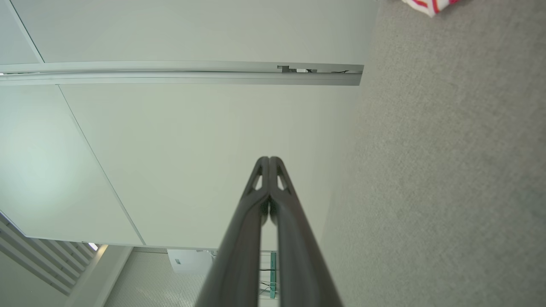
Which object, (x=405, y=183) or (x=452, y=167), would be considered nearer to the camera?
(x=452, y=167)

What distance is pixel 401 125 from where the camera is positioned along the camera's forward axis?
22.0cm

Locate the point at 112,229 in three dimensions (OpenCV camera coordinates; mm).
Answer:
(-889, 440, 1145)

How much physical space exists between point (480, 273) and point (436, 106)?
125 millimetres

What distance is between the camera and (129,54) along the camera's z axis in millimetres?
618

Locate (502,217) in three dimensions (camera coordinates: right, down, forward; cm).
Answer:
(13.7, 4.0, 11.7)

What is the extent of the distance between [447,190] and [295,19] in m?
0.554

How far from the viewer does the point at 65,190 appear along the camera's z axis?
973mm

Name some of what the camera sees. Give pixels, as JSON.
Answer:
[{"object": "jersey", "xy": [428, 5]}]

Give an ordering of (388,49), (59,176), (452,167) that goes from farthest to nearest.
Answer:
(59,176) → (388,49) → (452,167)

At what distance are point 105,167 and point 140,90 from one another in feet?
1.449

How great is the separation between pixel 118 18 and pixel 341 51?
0.630 m

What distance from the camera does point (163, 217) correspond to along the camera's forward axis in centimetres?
108.4

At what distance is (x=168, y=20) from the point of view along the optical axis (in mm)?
564

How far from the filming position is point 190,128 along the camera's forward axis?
2.501ft

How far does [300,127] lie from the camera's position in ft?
2.453

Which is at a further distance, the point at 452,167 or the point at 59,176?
the point at 59,176

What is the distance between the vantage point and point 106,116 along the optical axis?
2.435 feet
